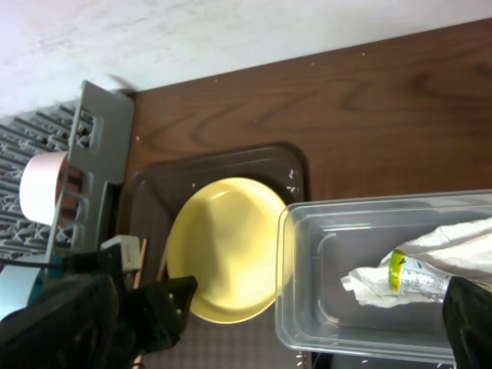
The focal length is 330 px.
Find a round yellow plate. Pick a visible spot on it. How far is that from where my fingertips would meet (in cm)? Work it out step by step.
Where the fingertips would meet: at (275, 305), depth ≈ 9.5 cm
Round yellow plate: at (222, 235), depth ≈ 45.6 cm
Ahead = object depth - fingertip depth = 45.6 - 9.5 = 36.1 cm
Right of the fingertips ≈ -7.2 cm
Down from the fingertips ≈ 3.7 cm
Total distance = √(ahead² + right² + down²) = √(36.1² + (-7.2)² + 3.7²) = 37.0 cm
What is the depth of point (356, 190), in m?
0.415
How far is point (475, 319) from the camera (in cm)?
8.0
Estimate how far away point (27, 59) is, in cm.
52.6
